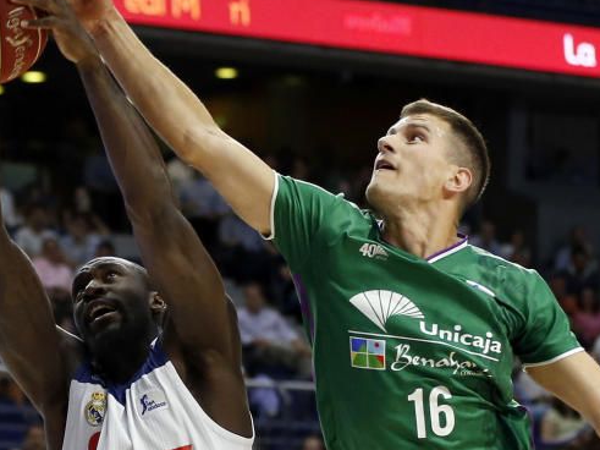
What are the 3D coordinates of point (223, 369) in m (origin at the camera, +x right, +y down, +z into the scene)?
(-0.20, 0.37, 4.79)

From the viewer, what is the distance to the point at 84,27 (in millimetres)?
4481

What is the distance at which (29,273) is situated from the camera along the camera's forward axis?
4826 millimetres

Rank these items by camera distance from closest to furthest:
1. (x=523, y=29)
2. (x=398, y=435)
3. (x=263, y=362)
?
(x=398, y=435), (x=263, y=362), (x=523, y=29)

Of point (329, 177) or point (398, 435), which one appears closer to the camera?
point (398, 435)

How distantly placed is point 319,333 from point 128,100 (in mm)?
755

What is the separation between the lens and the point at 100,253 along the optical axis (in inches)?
623

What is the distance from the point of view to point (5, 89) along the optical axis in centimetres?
2053

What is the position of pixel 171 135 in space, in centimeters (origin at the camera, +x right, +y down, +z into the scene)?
(-30, -21, 444)

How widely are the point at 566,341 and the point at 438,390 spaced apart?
39 centimetres

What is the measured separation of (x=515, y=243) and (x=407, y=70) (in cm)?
212

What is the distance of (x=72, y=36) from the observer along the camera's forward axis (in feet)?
14.8

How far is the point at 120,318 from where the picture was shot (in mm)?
4829

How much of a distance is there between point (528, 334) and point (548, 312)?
0.08 meters

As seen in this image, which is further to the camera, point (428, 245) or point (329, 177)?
point (329, 177)

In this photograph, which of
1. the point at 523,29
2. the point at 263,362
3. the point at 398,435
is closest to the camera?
the point at 398,435

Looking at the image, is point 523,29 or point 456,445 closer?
point 456,445

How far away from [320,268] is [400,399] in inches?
15.7

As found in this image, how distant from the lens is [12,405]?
1367cm

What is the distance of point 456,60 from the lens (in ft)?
61.1

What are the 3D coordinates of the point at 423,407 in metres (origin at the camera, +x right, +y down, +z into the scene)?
(0.30, 0.45, 4.57)

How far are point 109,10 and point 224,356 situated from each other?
95cm

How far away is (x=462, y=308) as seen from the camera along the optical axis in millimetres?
4676
